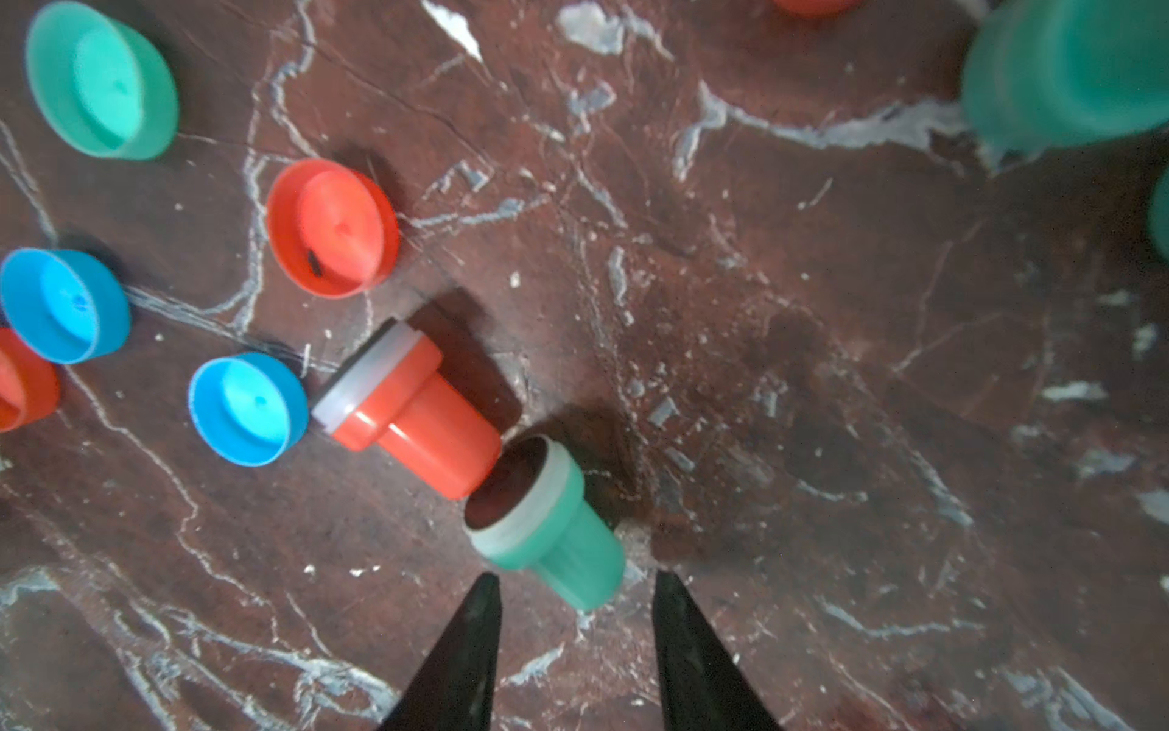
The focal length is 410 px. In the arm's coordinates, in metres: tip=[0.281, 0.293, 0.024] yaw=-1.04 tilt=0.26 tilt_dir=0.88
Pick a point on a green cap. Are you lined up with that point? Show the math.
Green cap: pixel (101, 82)
Going straight down, the gripper lands at: (577, 593)
Offset right in the picture ≈ -0.107 m
Offset up in the picture ≈ 0.106 m
Picture right, in the arm's axes = (cos(yaw), sin(yaw)) = (cos(-1.04), sin(-1.04)) = (0.506, -0.862)
Picture up, in the arm's axes = (-sin(yaw), cos(yaw)) = (0.862, 0.506)
Move = offset right × picture right + offset up × picture up = -0.107 × (0.506, -0.862) + 0.106 × (0.862, 0.506) = (0.037, 0.146) m
Goal = tip + move = (0.281, 0.293) + (0.037, 0.146) = (0.318, 0.439) m
Length of the move = √(0.037² + 0.146²) = 0.151 m
Lined up (within 0.02 m)? 0.151 ≥ 0.02, so no
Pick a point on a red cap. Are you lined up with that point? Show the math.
Red cap: pixel (333, 227)
Going straight down, the gripper lands at: (577, 593)
Offset right in the picture ≈ -0.057 m
Offset up in the picture ≈ 0.077 m
Picture right, in the arm's axes = (cos(yaw), sin(yaw)) = (cos(-1.04), sin(-1.04)) = (0.506, -0.862)
Picture up, in the arm's axes = (-sin(yaw), cos(yaw)) = (0.862, 0.506)
Move = offset right × picture right + offset up × picture up = -0.057 × (0.506, -0.862) + 0.077 × (0.862, 0.506) = (0.038, 0.088) m
Goal = tip + move = (0.281, 0.293) + (0.038, 0.088) = (0.319, 0.381) m
Length of the move = √(0.038² + 0.088²) = 0.096 m
Lined up (within 0.02 m)? 0.096 ≥ 0.02, so no
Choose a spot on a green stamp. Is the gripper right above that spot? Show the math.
Green stamp: pixel (550, 525)
Going straight down, the gripper lands at: (577, 593)
Offset right in the picture ≈ -0.005 m
Offset up in the picture ≈ 0.024 m
Picture right, in the arm's axes = (cos(yaw), sin(yaw)) = (cos(-1.04), sin(-1.04)) = (0.506, -0.862)
Picture up, in the arm's axes = (-sin(yaw), cos(yaw)) = (0.862, 0.506)
Move = offset right × picture right + offset up × picture up = -0.005 × (0.506, -0.862) + 0.024 × (0.862, 0.506) = (0.018, 0.016) m
Goal = tip + move = (0.281, 0.293) + (0.018, 0.016) = (0.299, 0.309) m
Length of the move = √(0.018² + 0.016²) = 0.024 m
Lined up (within 0.02 m)? 0.024 ≥ 0.02, so no
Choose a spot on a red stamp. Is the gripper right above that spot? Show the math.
Red stamp: pixel (412, 412)
Going straight down, the gripper lands at: (577, 593)
Offset right in the picture ≈ -0.032 m
Offset up in the picture ≈ 0.043 m
Picture right, in the arm's axes = (cos(yaw), sin(yaw)) = (cos(-1.04), sin(-1.04)) = (0.506, -0.862)
Picture up, in the arm's axes = (-sin(yaw), cos(yaw)) = (0.862, 0.506)
Move = offset right × picture right + offset up × picture up = -0.032 × (0.506, -0.862) + 0.043 × (0.862, 0.506) = (0.021, 0.049) m
Goal = tip + move = (0.281, 0.293) + (0.021, 0.049) = (0.302, 0.342) m
Length of the move = √(0.021² + 0.049²) = 0.053 m
Lined up (within 0.02 m)? 0.053 ≥ 0.02, so no
